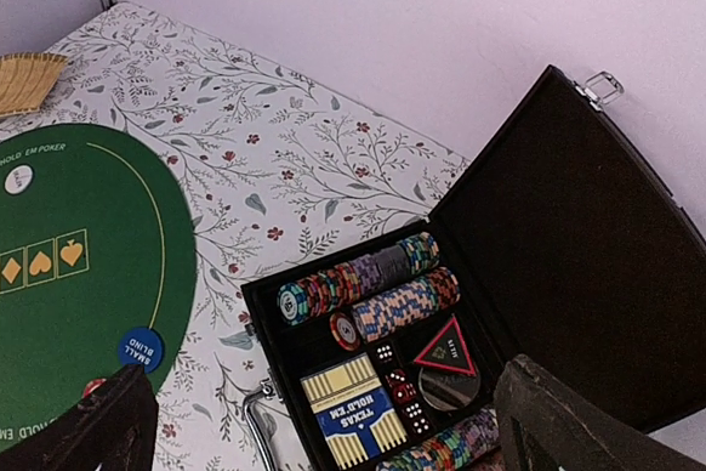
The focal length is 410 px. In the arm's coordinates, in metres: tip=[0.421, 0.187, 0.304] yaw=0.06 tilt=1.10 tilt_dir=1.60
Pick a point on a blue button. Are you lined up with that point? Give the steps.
Blue button: pixel (142, 349)
Going straight down, the gripper lands at: (312, 432)
Gap right in the picture ≈ -0.166 m
Gap up in the picture ≈ 0.072 m
Picture right, in the arm's axes = (cos(yaw), sin(yaw)) = (cos(0.06), sin(0.06)) = (0.998, 0.060)
Picture up, in the arm's axes = (-sin(yaw), cos(yaw)) = (-0.060, 0.998)
Move = gap right × picture right + gap up × picture up = -0.166 × (0.998, 0.060) + 0.072 × (-0.060, 0.998) = (-0.170, 0.062) m
New position = tip + move = (0.421, 0.187) + (-0.170, 0.062) = (0.251, 0.249) m
Length of the move = √((-0.170)² + 0.062²) = 0.181 m
Lined up (within 0.02 m)? 0.181 ≥ 0.02, so no
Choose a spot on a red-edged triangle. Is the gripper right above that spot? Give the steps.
Red-edged triangle: pixel (447, 352)
Going straight down, the gripper lands at: (312, 432)
Gap right in the picture ≈ 0.125 m
Gap up in the picture ≈ 0.068 m
Picture right, in the arm's axes = (cos(yaw), sin(yaw)) = (cos(0.06), sin(0.06)) = (0.998, 0.060)
Picture up, in the arm's axes = (-sin(yaw), cos(yaw)) = (-0.060, 0.998)
Move = gap right × picture right + gap up × picture up = 0.125 × (0.998, 0.060) + 0.068 × (-0.060, 0.998) = (0.121, 0.075) m
New position = tip + move = (0.421, 0.187) + (0.121, 0.075) = (0.542, 0.262) m
Length of the move = √(0.121² + 0.075²) = 0.142 m
Lined up (within 0.02 m)? 0.142 ≥ 0.02, so no
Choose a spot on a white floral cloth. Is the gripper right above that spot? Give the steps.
White floral cloth: pixel (290, 172)
Going straight down, the gripper lands at: (312, 432)
Gap right in the picture ≈ -0.023 m
Gap up in the picture ≈ 0.294 m
Picture right, in the arm's axes = (cos(yaw), sin(yaw)) = (cos(0.06), sin(0.06)) = (0.998, 0.060)
Picture up, in the arm's axes = (-sin(yaw), cos(yaw)) = (-0.060, 0.998)
Move = gap right × picture right + gap up × picture up = -0.023 × (0.998, 0.060) + 0.294 × (-0.060, 0.998) = (-0.041, 0.292) m
New position = tip + move = (0.421, 0.187) + (-0.041, 0.292) = (0.380, 0.479) m
Length of the move = √((-0.041)² + 0.292²) = 0.295 m
Lined up (within 0.02 m)? 0.295 ≥ 0.02, so no
